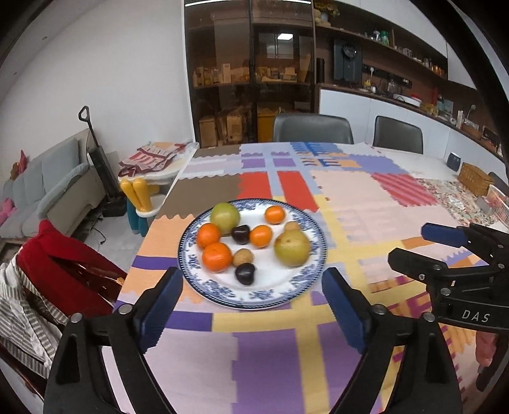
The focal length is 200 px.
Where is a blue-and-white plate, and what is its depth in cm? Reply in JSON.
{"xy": [278, 283], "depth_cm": 23.3}
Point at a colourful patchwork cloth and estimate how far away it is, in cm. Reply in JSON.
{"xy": [287, 358], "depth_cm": 16.4}
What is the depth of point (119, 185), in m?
1.622
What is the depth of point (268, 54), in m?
1.042
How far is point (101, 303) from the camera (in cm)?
31.9
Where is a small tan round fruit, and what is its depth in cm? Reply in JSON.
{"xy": [242, 256], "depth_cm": 24.8}
